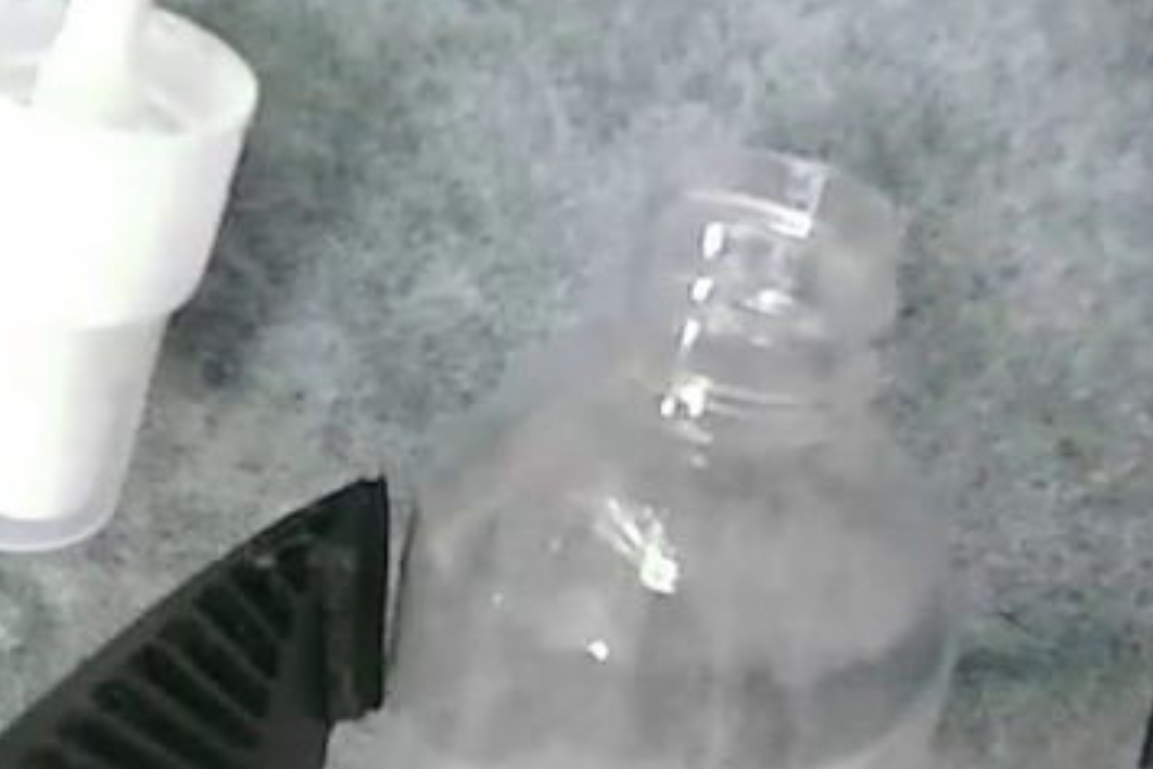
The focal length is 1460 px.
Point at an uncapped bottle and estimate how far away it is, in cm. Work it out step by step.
Position in the image: (685, 597)
Endpoints: (403, 589), (944, 688)
Size in the image = sqrt((944 - 403)^2 + (688 - 589)^2) = 550 px
Actual size: about 5.4 cm
Distance = focal length * actual size / size in the image = 1460 * 5.4 / 550 = 14.3 cm
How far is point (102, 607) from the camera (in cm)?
14.4
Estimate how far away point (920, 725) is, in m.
0.146
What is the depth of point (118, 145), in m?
0.103
